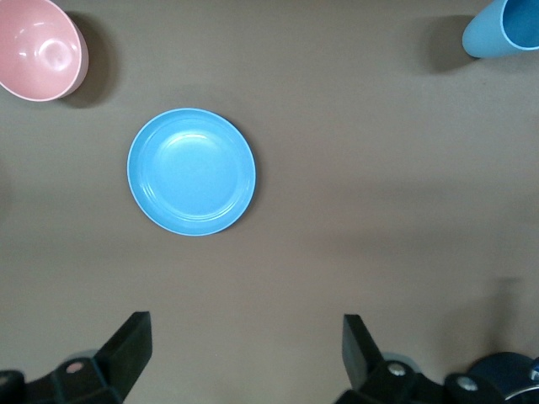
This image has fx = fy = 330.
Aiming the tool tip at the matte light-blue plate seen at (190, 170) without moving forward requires 11.3 cm left and 7.0 cm up.
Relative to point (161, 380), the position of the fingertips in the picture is higher.
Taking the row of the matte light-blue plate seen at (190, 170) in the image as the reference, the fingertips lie below it.
